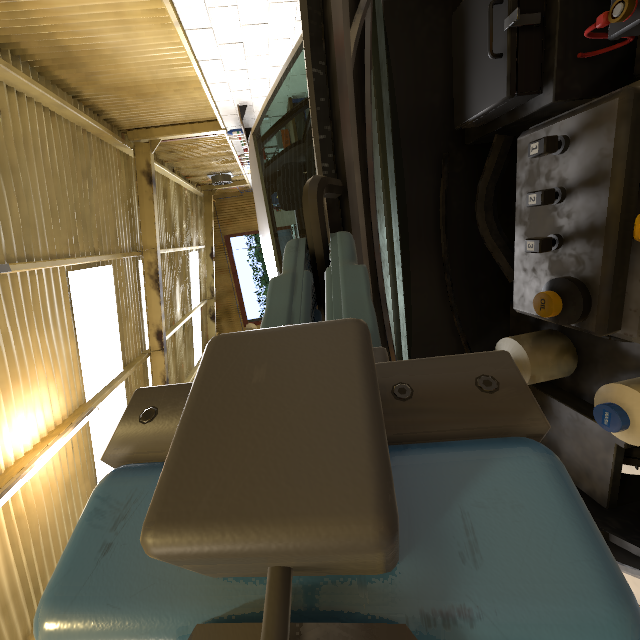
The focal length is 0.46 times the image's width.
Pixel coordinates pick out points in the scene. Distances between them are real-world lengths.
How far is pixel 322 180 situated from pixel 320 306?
57mm

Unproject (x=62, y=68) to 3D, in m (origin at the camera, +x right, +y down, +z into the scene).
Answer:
(-2.403, -2.347, 2.894)

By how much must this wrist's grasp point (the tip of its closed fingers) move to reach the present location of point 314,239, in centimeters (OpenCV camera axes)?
(-0.4, -0.6, -1.7)

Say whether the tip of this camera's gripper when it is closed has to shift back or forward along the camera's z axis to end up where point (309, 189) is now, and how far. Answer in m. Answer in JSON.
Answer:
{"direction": "back", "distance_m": 0.021}

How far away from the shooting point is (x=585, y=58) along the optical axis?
2.242 ft

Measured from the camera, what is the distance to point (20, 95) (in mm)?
2724

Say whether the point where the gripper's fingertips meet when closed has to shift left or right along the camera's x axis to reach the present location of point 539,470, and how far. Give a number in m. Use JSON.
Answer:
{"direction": "right", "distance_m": 0.036}

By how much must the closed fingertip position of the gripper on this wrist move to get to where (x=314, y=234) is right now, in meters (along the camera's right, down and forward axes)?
(-0.004, -0.008, -0.018)

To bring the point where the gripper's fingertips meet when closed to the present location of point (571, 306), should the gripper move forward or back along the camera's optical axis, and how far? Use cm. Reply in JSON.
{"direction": "forward", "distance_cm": 50.9}

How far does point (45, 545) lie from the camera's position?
3154 mm

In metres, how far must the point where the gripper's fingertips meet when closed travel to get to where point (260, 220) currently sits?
1.709

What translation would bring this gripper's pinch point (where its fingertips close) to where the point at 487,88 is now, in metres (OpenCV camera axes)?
(0.410, -0.539, 0.607)

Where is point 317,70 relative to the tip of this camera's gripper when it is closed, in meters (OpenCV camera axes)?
(-0.003, -0.138, 0.054)

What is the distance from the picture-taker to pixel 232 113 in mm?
4167

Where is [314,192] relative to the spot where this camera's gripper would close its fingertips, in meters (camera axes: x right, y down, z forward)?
(-0.004, -0.025, -0.021)

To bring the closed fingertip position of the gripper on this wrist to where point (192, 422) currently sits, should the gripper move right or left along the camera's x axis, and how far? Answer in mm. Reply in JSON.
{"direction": "left", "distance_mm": 21}

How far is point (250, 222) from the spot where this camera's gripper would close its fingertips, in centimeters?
1227.6

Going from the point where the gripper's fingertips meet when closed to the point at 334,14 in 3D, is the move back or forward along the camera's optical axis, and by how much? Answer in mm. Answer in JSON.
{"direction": "forward", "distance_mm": 42}
